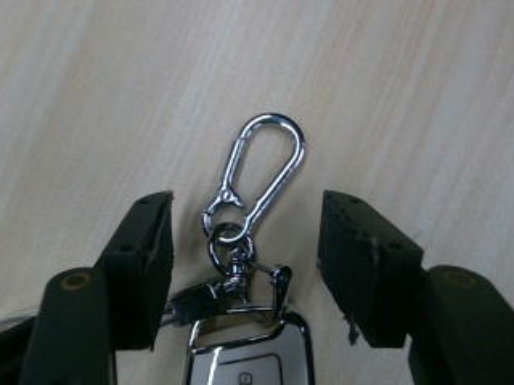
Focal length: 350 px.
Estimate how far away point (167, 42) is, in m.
0.124
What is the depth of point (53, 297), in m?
0.061
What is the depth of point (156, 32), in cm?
12.4
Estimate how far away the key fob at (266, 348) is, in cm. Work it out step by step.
Real size ≈ 3.4 cm
Edge pixels: (190, 348), (310, 348)
Size in pixels = 310 - 190 = 120 px
Distance = focal length * real size / size in pixels = 350 * 3.4 / 120 = 9.9 cm
